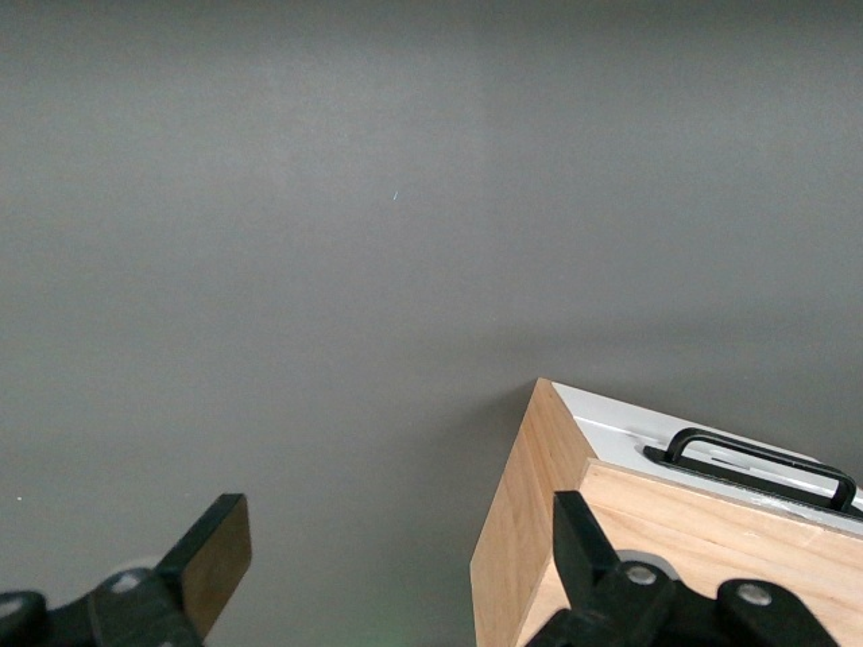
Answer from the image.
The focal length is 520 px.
The lateral move that lines the hand up with the handle located at (669, 457) is 20.8 cm to the right.
To be level with the handle located at (669, 457), the gripper must still advance 27.2 cm.
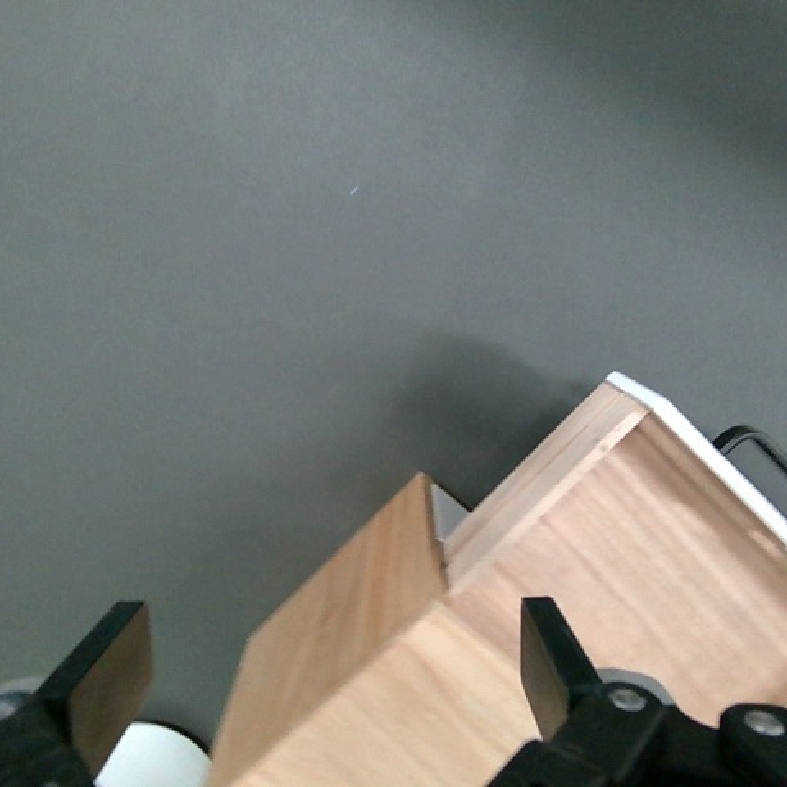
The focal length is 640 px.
The lateral move that lines the hand up with the handle located at (743, 435) is 25.2 cm to the right.
To be level with the handle located at (743, 435), the gripper must still advance 25.8 cm.
